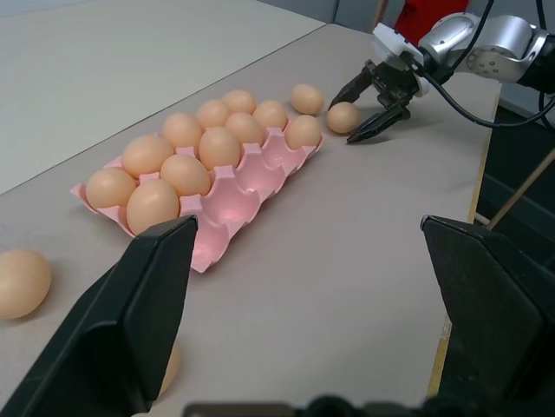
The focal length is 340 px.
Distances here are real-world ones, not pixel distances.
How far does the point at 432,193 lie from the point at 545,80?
0.183 meters

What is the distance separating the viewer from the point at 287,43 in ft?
2.130

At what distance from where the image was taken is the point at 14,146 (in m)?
0.340

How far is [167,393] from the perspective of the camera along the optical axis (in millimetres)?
202

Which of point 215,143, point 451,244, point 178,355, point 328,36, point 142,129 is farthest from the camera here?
point 328,36

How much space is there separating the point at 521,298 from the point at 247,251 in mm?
237

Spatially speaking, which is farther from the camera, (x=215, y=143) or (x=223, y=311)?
(x=215, y=143)

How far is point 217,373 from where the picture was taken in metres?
0.214

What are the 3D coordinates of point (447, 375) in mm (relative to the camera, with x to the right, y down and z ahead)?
(118, 115, 234)

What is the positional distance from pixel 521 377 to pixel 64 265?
0.282 metres

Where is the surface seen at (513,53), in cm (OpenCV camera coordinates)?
(25.8, -17.2, 36.7)

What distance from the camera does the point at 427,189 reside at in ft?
1.246

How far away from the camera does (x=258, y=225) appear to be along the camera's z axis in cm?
31.2

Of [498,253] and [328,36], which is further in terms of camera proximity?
[328,36]

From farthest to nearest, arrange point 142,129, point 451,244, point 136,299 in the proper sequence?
1. point 142,129
2. point 451,244
3. point 136,299

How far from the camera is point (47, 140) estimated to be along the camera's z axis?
35.4 cm

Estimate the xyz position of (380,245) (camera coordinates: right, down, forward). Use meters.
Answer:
(0.094, 0.032, 0.311)

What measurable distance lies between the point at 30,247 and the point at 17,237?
1.6 cm

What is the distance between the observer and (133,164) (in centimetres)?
28.8

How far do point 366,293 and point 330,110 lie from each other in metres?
0.252

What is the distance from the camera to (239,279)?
0.877 feet

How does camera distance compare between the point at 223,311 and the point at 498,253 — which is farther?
the point at 223,311

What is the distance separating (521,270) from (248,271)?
222 mm
